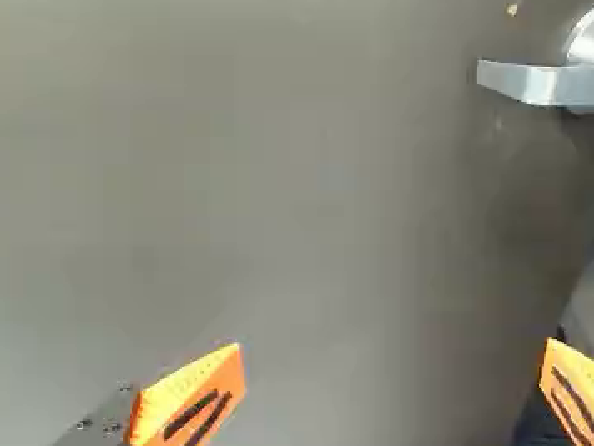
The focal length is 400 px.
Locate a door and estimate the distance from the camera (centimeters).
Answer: (172, 179), 30.7 centimetres
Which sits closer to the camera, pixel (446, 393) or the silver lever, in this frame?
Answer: The silver lever.
